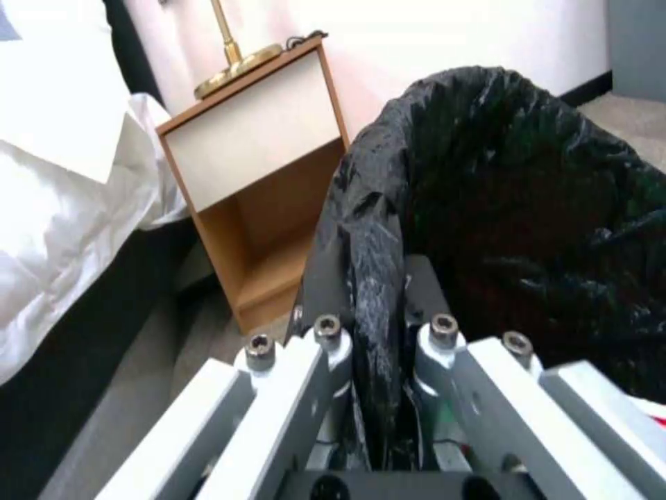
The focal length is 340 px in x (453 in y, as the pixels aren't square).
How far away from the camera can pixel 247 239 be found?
1106 millimetres

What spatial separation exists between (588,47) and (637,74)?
15.2 cm

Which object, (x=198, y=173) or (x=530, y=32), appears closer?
(x=198, y=173)

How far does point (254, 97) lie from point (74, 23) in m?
0.407

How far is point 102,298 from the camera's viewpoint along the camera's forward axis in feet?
1.883

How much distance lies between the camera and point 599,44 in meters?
1.042

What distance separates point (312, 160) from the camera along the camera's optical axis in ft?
3.600

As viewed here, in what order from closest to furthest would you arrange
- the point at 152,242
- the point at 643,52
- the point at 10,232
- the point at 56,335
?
the point at 10,232 < the point at 56,335 < the point at 152,242 < the point at 643,52

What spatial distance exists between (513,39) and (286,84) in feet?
2.450

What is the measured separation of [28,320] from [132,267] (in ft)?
0.932

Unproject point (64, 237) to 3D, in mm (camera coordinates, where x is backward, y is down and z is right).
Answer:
(-472, -12, -378)

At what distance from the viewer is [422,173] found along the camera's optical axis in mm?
160

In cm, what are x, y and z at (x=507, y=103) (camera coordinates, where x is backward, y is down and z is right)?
(-16.5, -5.3, 8.6)

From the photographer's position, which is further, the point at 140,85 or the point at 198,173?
the point at 140,85

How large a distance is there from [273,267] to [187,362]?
302mm

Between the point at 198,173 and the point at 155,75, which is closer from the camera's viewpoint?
the point at 198,173

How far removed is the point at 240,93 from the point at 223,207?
31.4 cm

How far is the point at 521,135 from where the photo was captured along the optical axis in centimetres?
17.2

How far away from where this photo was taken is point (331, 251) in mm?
114

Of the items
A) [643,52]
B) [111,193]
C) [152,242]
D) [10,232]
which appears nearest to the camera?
[10,232]

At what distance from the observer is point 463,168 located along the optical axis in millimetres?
176

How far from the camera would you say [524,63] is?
105.1cm

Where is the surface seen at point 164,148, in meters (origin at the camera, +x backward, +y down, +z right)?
(-0.754, -0.167, -0.378)
